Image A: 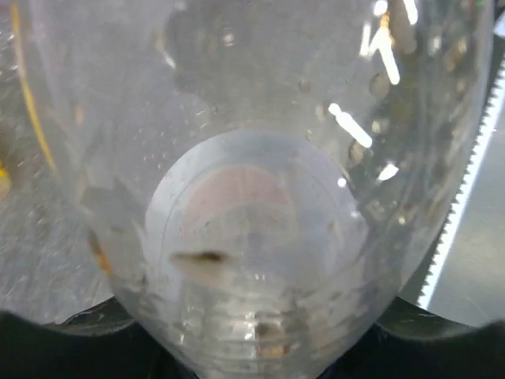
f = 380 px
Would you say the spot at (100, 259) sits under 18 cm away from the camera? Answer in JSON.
{"result": false}

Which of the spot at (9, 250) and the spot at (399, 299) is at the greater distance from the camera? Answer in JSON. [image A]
{"result": "spot at (9, 250)"}

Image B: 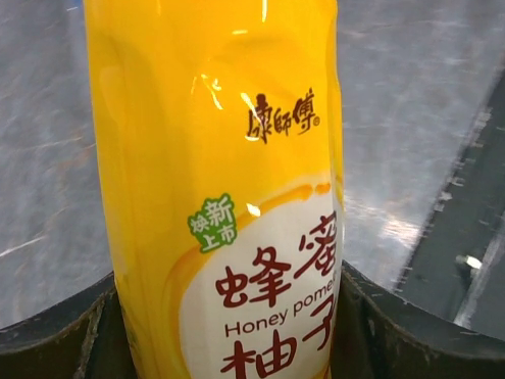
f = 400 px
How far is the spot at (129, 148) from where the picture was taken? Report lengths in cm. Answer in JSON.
{"result_cm": 6.9}

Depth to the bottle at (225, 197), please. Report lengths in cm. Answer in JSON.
{"result_cm": 6.8}

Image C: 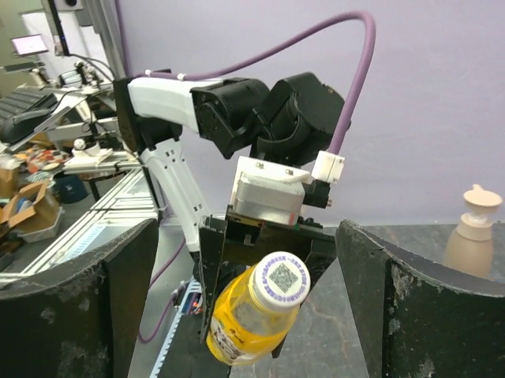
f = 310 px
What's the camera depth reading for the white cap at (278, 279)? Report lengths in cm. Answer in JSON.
{"result_cm": 15.9}

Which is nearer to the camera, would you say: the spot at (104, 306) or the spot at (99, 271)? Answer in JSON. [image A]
{"result": "spot at (104, 306)"}

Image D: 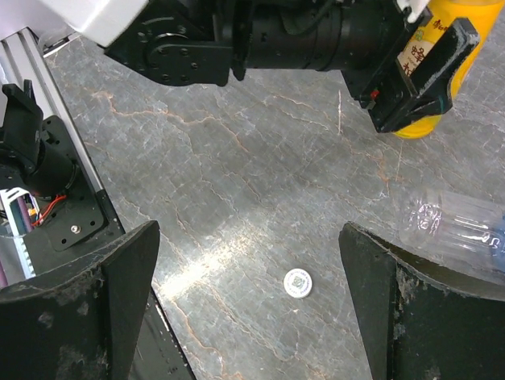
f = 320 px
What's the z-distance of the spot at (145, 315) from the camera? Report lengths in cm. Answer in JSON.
{"result_cm": 35.0}

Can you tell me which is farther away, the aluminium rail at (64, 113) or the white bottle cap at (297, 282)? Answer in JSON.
{"result": "aluminium rail"}

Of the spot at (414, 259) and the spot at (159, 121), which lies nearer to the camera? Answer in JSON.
{"result": "spot at (414, 259)"}

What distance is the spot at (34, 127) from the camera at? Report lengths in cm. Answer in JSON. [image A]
{"result_cm": 30.0}

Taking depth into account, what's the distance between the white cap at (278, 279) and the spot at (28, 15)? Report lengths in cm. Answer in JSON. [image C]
{"result_cm": 456.0}

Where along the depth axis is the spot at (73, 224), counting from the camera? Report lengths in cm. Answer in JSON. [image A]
{"result_cm": 30.2}

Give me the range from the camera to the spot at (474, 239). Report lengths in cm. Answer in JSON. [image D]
{"result_cm": 33.7}

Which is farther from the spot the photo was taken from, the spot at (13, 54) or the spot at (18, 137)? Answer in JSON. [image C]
{"result": "spot at (13, 54)"}

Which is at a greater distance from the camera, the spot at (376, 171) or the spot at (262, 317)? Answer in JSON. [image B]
{"result": "spot at (376, 171)"}

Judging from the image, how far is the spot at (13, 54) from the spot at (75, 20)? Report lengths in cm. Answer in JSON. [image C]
{"result_cm": 395.7}

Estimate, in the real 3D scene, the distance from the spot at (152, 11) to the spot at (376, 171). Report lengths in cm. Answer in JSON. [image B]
{"result_cm": 32.9}

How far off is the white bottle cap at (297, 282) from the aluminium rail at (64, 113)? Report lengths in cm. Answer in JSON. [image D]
{"result_cm": 41.2}

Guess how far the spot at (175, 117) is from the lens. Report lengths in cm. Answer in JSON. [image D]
{"result_cm": 43.9}

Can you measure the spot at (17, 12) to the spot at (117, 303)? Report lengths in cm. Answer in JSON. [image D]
{"result_cm": 63.4}

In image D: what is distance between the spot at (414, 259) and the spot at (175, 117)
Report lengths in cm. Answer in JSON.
{"result_cm": 39.7}

